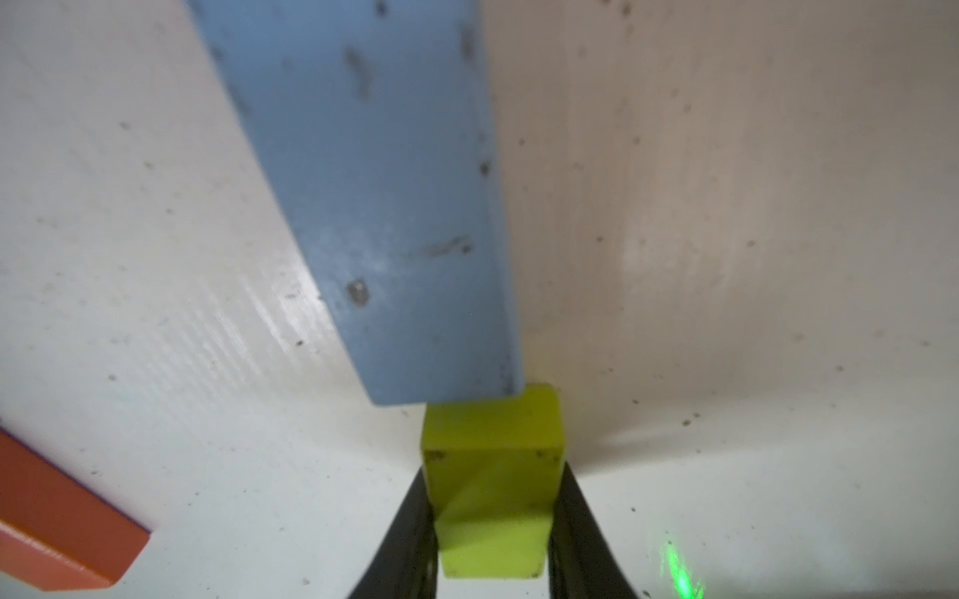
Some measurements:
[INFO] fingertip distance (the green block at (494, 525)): 14 millimetres.
